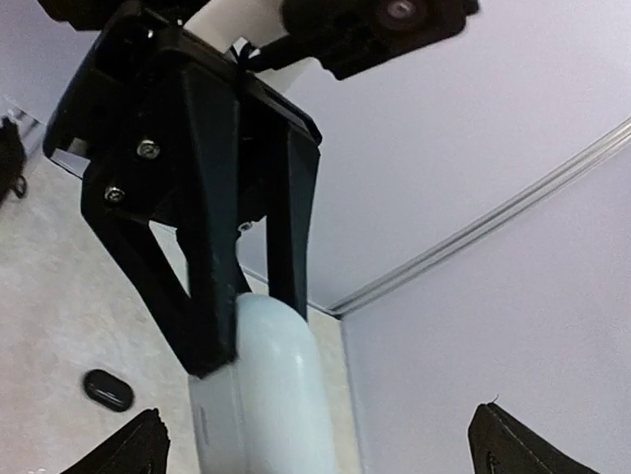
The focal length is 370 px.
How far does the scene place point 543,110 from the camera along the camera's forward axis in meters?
0.545

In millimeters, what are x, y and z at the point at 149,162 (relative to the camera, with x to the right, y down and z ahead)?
(-50, -22, 102)

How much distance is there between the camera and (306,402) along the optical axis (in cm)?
7.8

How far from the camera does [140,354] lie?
0.438 metres

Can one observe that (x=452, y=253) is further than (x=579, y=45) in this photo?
Yes

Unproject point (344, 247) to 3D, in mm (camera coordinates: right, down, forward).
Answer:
(58, 21, 752)

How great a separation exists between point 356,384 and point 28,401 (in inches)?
25.54

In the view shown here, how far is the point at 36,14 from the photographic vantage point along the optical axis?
0.351m

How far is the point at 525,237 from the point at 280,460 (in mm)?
748

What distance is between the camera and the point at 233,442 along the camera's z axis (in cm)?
7.4

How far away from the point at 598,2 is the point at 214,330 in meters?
0.689

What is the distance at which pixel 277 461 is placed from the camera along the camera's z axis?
71mm

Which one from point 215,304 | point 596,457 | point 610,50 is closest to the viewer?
point 215,304

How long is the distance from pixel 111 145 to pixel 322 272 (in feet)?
2.309

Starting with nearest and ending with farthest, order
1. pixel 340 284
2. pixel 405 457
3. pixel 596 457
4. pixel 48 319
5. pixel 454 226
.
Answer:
pixel 48 319 < pixel 596 457 < pixel 405 457 < pixel 454 226 < pixel 340 284

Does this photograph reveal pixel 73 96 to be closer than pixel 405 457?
Yes

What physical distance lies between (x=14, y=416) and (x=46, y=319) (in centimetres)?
12.6

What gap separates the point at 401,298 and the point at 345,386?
0.231 metres

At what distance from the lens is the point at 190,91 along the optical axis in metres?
0.091

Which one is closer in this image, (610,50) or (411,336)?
(610,50)

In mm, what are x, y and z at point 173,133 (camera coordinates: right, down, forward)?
(-38, -27, 91)

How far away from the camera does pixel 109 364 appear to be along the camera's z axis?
394 mm

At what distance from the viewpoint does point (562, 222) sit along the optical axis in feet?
2.063
